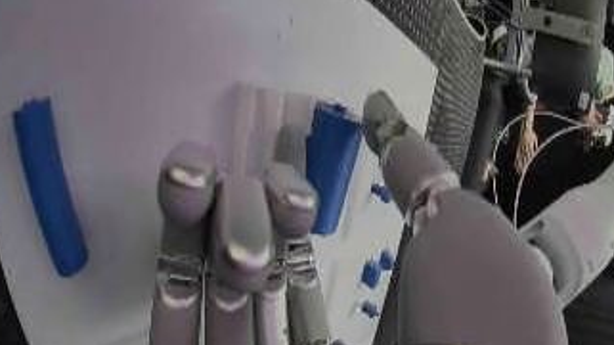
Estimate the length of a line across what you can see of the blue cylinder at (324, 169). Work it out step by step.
Physical size ≈ 2.6 cm
Edge pixels: (306, 164), (351, 176)
Size in the image = √((351 - 306)² + (176 - 164)²) = 47 px
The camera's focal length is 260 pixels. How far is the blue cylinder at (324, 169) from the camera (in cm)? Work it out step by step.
Distance from the camera = focal length × physical size / size in the image = 260 × 2.6 / 47 = 14.4 cm
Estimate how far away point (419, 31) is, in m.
0.251
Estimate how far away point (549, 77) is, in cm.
78.8
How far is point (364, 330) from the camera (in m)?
0.361
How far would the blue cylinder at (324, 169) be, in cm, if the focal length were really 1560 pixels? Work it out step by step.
Distance from the camera = focal length × physical size / size in the image = 1560 × 2.6 / 47 = 86.3 cm
